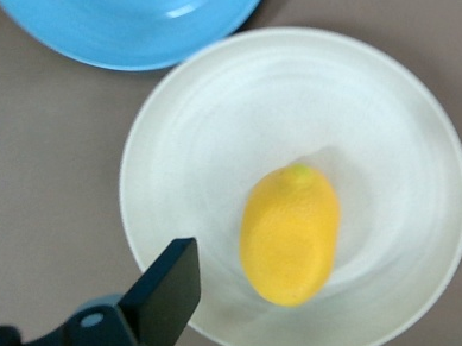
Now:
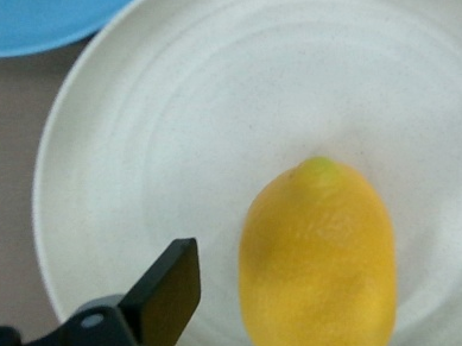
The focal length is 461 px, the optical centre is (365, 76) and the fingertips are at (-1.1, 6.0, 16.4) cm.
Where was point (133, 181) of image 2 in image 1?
[181, 156]
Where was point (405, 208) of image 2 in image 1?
[354, 204]
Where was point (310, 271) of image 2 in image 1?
[282, 231]
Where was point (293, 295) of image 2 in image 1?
[271, 243]
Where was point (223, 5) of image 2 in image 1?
[256, 56]
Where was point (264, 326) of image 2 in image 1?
[251, 258]
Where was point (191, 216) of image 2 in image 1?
[214, 185]
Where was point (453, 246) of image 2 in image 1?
[382, 234]
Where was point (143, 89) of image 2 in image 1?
[197, 99]
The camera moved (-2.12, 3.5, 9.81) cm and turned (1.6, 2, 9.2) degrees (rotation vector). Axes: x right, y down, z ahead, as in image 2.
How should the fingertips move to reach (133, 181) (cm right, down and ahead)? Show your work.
In image 1: (181, 156)
Lens distortion: small
Corrected for the turn = (181, 156) rotated by (-1.6, -2, -9.2) degrees = (178, 201)
Parallax in x = 178 − 133 = 45 px
Pixels from centre = 178 − 365 = -187 px
Depth = (focal length × move right − pixels from centre × move ahead) ÷ parallax = (461 × (-2.12) − (-187) × 9.81) ÷ 45 = (-977.32 − (-1834.47)) ÷ 45 = 857.15 ÷ 45 = 19.0 cm
Right of the camera = (x − centre x) × depth ÷ focal length = (133 − 365) × 19.0 ÷ 461 = -9.6 cm
Down from the camera = (y − centre y) × depth ÷ focal length = (181 − 76) × 19.0 ÷ 461 = 4.3 cm
From the fingertips = (right, down, depth) − fingertips = (-9.6, 4.3, 19.0) − (-1.1, 6.0, 16.4) = (-8.5, -1.7, 2.6) cm
Between the fingers? no
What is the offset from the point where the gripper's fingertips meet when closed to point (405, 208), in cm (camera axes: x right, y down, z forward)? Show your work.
In image 1: (354, 204)
Lens distortion: small
Corrected for the turn = (354, 204) rotated by (-1.6, -2, -9.2) degrees = (360, 219)
Parallax in x = 360 − 405 = -45 px
Pixels from centre = 360 − 365 = -5 px
Depth = (focal length × move right − pixels from centre × move ahead) ÷ parallax = (461 × (-2.12) − (-5) × 9.81) ÷ (-45) = (-977.32 − (-49.05)) ÷ (-45) = -928.27 ÷ (-45) = 20.6 cm
Right of the camera = (x − centre x) × depth ÷ focal length = (405 − 365) × 20.6 ÷ 461 = 1.8 cm
Down from the camera = (y − centre y) × depth ÷ focal length = (208 − 76) × 20.6 ÷ 461 = 5.9 cm
From the fingertips = (right, down, depth) − fingertips = (1.8, 5.9, 20.6) − (-1.1, 6.0, 16.4) = (2.9, -0.1, 4.2) cm
Between the fingers? no
